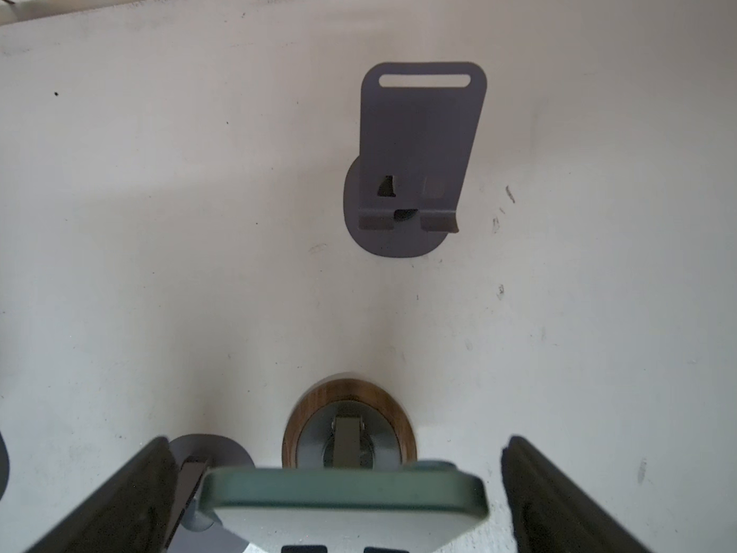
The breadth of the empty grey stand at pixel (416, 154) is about 6 centimeters.
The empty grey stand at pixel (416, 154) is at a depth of 19 centimeters.
